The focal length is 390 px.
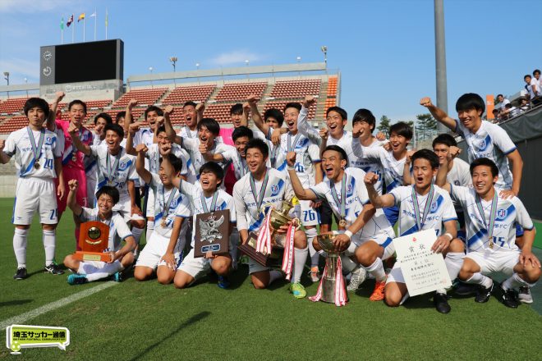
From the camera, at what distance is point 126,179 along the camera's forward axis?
5.41m

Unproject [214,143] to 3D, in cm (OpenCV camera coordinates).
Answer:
(-75, -50, 522)

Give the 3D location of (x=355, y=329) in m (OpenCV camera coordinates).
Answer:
(0.65, 1.13, 2.96)

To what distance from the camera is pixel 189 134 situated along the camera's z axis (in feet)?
18.1

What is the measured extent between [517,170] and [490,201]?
0.53m

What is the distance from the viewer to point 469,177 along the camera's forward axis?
4.73m

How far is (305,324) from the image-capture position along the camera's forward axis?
3.07 m

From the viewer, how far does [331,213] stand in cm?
491

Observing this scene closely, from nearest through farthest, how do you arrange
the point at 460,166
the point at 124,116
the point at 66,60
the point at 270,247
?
the point at 270,247 → the point at 460,166 → the point at 124,116 → the point at 66,60

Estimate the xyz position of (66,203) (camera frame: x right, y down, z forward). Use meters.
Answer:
(-2.78, 0.32, 5.28)

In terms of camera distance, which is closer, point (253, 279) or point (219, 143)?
point (253, 279)

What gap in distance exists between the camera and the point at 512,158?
397 cm

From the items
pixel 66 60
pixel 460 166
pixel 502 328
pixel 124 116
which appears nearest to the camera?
pixel 502 328

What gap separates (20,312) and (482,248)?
429 centimetres

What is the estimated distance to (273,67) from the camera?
112 ft

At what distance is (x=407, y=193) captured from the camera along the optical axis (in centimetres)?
383

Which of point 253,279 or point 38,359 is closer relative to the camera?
point 38,359

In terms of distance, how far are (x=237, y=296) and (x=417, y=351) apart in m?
1.83

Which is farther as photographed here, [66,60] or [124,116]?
[66,60]

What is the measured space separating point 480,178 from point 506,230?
549 millimetres

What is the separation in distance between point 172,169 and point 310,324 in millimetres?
2602

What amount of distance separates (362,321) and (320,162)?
2272 millimetres

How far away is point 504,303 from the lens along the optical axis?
3.57 metres
